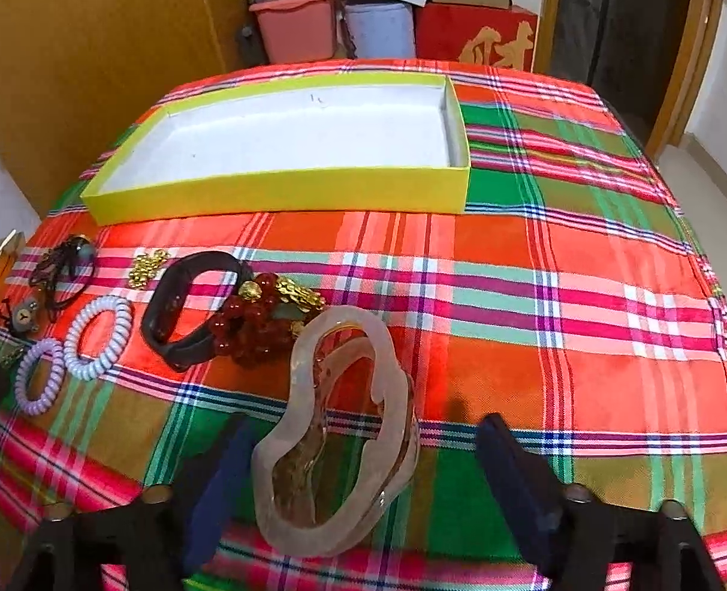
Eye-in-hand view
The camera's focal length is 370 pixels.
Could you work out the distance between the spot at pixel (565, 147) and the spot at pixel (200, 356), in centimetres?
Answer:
I get 30.0 centimetres.
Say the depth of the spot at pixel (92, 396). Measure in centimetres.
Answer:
I'd say 15.4 centimetres.
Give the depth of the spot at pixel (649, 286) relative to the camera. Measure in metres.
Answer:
Roughly 0.169 metres.
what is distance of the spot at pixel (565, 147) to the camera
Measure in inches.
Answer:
10.0 inches from the camera.
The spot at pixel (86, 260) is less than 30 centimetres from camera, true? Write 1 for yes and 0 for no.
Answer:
1
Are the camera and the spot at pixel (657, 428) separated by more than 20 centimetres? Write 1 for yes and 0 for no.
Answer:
0
